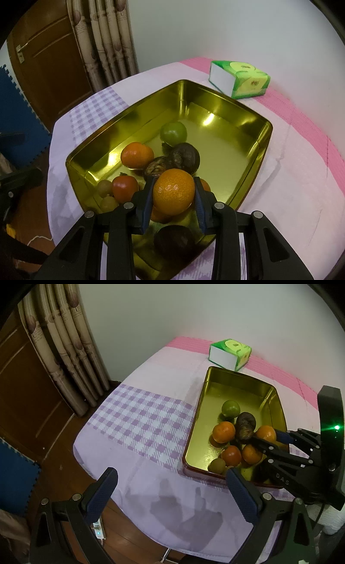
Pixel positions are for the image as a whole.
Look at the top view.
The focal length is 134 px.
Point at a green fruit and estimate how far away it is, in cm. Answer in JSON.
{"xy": [173, 133], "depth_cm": 16.9}
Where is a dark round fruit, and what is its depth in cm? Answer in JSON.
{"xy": [174, 239], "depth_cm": 10.1}
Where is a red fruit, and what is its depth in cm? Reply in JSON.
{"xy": [124, 188], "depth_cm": 13.2}
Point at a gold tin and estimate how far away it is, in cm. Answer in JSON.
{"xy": [262, 138], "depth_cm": 17.3}
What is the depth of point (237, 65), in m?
0.244
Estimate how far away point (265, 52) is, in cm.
25.6
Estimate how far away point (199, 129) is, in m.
0.209
